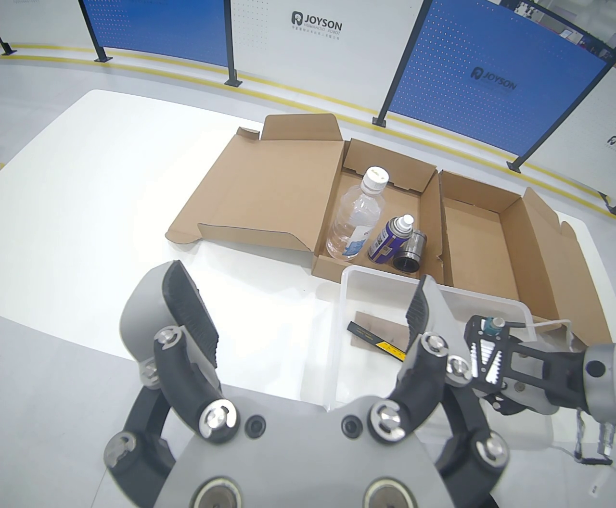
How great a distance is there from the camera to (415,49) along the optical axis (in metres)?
1.689

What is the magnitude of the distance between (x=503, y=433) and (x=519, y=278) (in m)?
0.309

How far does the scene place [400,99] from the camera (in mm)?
2028

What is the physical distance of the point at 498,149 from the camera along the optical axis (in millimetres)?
2161

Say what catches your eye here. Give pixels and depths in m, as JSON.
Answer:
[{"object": "open cardboard boxes", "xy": [269, 192], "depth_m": 0.449}, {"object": "tabletop", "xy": [96, 192], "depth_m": 0.438}, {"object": "plastic tub", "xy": [336, 337], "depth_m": 0.282}]

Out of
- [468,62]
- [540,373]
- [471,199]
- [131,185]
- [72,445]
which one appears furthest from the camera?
[468,62]

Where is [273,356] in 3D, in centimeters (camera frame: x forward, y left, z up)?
(34.6, 4.6, -13.9)

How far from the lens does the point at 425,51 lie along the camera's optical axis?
1.679m

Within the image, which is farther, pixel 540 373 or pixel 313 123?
pixel 313 123

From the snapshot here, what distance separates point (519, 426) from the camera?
0.340 m

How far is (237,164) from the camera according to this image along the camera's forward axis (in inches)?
20.01

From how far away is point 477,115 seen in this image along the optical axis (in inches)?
77.15

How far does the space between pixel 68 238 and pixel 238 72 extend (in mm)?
2557

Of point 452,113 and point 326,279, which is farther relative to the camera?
point 452,113

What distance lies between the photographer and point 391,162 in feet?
1.690

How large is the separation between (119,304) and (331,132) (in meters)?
0.523

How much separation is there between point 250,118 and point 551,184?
118.98 inches

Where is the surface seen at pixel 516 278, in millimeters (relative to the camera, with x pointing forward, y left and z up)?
(473, -458, -30)
